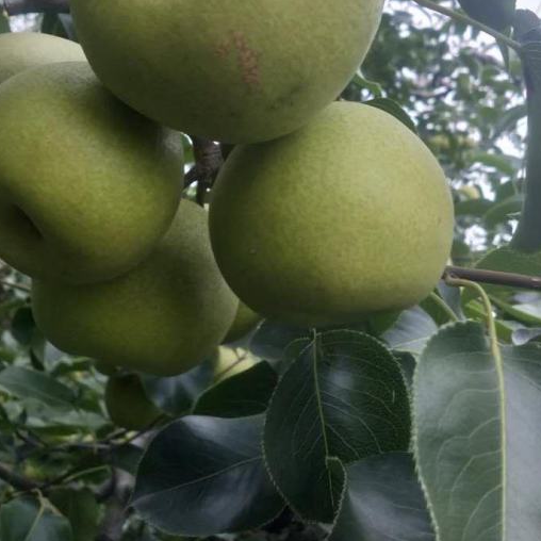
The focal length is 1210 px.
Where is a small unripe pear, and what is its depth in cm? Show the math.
Pixel: (332, 218)
Edge pixels: (214, 246), (448, 192)
Span in pixels = √((448 - 214)² + (246 - 192)²) = 240 px
Actual span ≈ 6.8 cm
Depth = focal length · actual span / span in pixels = 1210 · 6.8 / 240 = 34.3 cm
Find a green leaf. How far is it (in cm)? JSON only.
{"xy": [517, 486], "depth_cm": 29.5}
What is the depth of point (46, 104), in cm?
33.9
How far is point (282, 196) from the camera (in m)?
0.339
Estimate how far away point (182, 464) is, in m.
0.420
